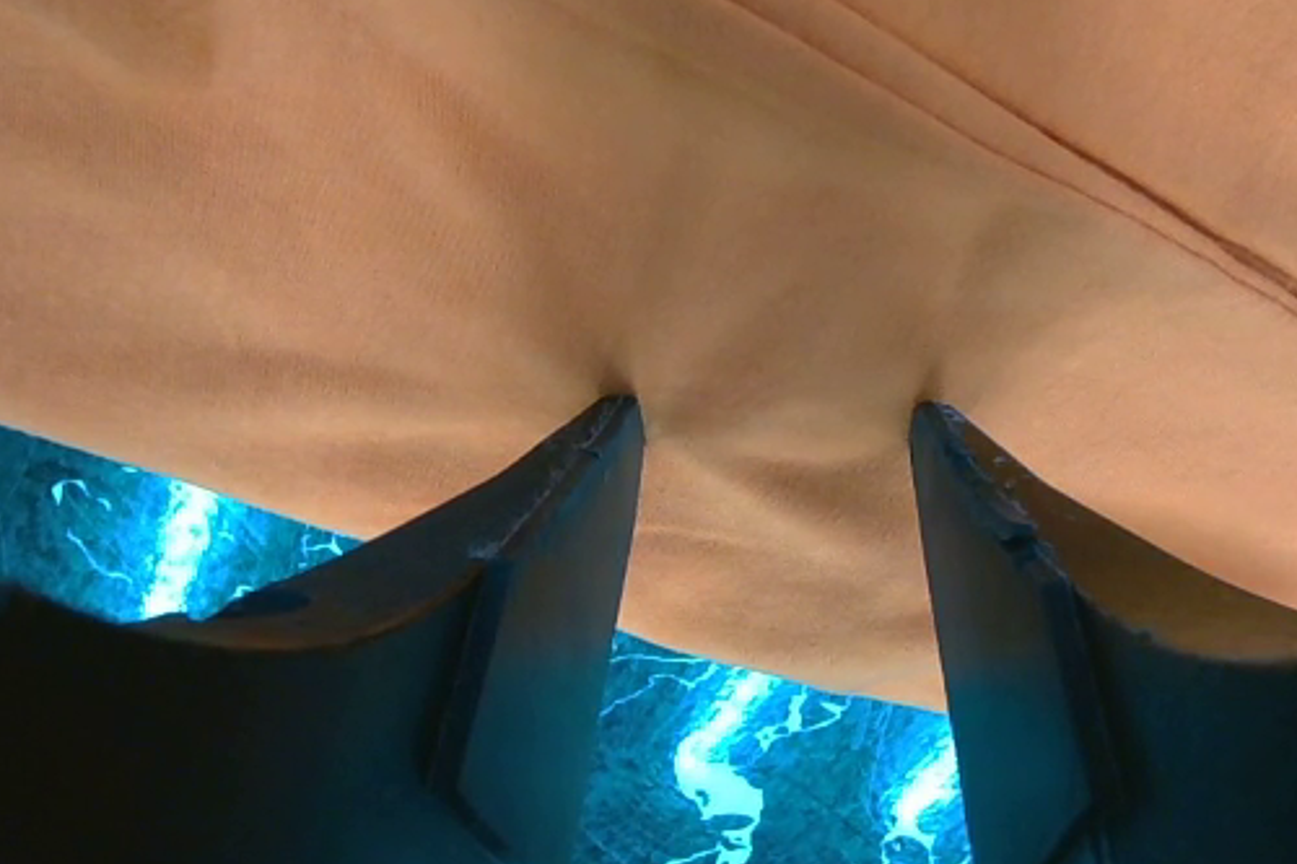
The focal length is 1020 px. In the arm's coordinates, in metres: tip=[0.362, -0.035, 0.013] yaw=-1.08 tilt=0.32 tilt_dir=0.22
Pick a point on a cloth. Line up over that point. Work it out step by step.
Cloth: pixel (1093, 55)
Where the gripper would land: (768, 428)
Offset right in the picture ≈ 0.040 m
Offset up in the picture ≈ 0.054 m
Picture right, in the arm's axes = (cos(yaw), sin(yaw)) = (cos(-1.08), sin(-1.08)) = (0.471, -0.882)
Picture up, in the arm's axes = (-sin(yaw), cos(yaw)) = (0.882, 0.471)
Move = offset right × picture right + offset up × picture up = 0.040 × (0.471, -0.882) + 0.054 × (0.882, 0.471) = (0.066, -0.010) m
New position = tip + move = (0.362, -0.035) + (0.066, -0.010) = (0.428, -0.045) m
Distance to move = √(0.066² + (-0.010)²) = 0.067 m
Already lined up (within 0.02 m)? 0.067 ≥ 0.02, so no
